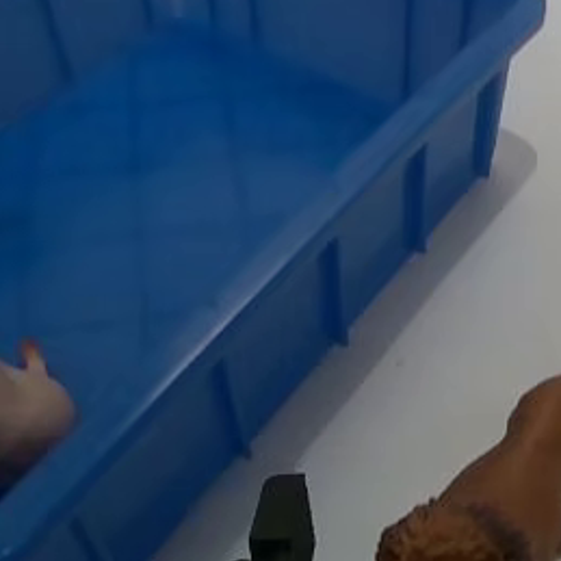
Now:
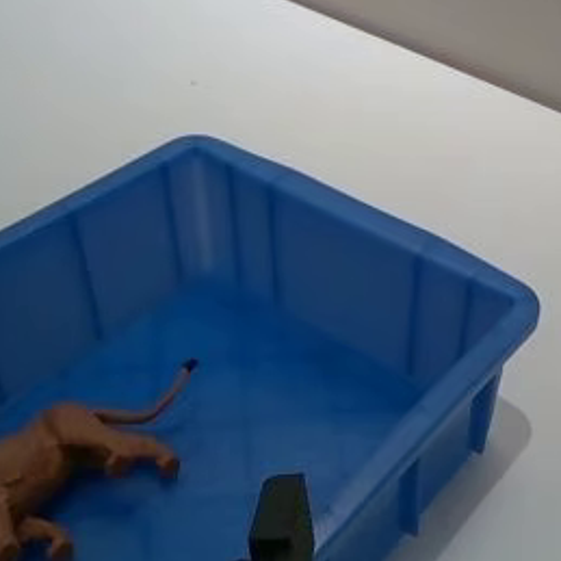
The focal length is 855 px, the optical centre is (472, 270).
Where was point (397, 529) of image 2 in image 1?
[404, 249]
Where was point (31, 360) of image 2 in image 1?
out of view
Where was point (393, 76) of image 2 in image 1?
out of view
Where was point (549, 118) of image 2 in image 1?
out of view
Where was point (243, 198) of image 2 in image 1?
out of view
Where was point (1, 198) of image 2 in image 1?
out of view
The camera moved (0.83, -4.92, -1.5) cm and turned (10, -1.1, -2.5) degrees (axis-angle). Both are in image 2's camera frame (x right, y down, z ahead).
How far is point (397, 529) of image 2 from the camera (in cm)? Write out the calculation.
In image 1: (404, 249)
Lens distortion: small
Without the rotation = (404, 249) rotated by (-10, 1.1, 2.5) degrees = (418, 396)
Parallax in y = 396 - 529 = -133 px
Pixels from centre = 396 - 270 = 126 px
Depth = (focal length * move down - pixels from centre * move ahead) / parallax = (855 * (-4.92) - 126 * (-1.5)) / (-133) = (-4206.6 - (-189)) / (-133) = -4017.6 / (-133) = 30.2 cm
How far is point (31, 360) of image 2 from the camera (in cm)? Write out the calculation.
In image 1: out of view, so can't triangulate
Estimated depth ≈ 32.2 cm
